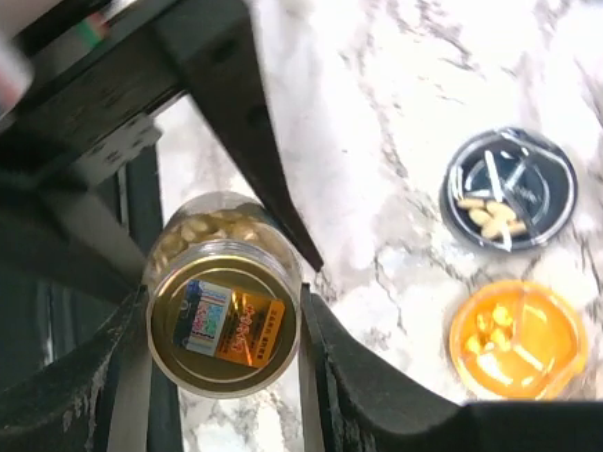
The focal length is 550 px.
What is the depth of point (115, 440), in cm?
8.7
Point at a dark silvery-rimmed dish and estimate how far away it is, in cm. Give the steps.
Position in the image: (511, 188)
Edge pixels: (445, 170), (573, 212)
Apparent span = √((573 − 445)² + (212 − 170)²) = 135 px
Real span ≈ 7.6 cm
Distance from the camera = focal length × real span / apparent span = 550 × 7.6 / 135 = 31.0 cm
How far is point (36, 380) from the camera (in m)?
0.09
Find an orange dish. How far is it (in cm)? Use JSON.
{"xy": [517, 337], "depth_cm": 32.5}
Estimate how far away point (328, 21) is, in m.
0.38
